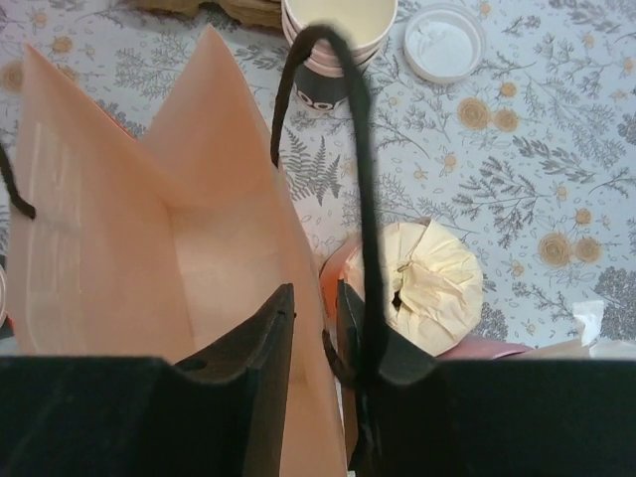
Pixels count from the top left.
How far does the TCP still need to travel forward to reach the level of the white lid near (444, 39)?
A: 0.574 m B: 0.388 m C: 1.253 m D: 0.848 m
B

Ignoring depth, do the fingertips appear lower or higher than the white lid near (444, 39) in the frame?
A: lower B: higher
A

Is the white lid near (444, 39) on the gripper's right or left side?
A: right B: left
A

